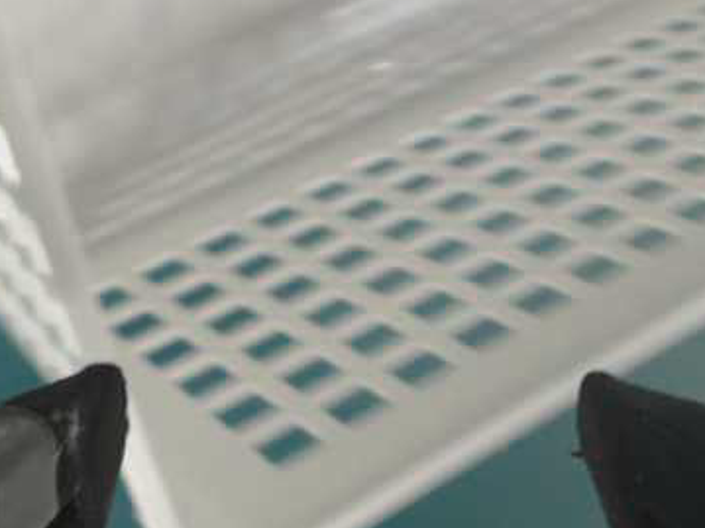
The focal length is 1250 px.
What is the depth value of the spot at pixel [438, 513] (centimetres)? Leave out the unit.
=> 38.6
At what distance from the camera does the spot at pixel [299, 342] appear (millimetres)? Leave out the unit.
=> 256
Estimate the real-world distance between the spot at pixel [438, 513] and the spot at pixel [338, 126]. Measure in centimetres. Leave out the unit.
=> 13.3
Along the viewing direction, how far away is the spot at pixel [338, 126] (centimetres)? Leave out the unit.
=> 32.3
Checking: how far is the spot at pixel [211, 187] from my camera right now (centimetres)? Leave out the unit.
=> 30.6
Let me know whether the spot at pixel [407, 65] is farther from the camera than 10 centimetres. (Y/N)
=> Y.
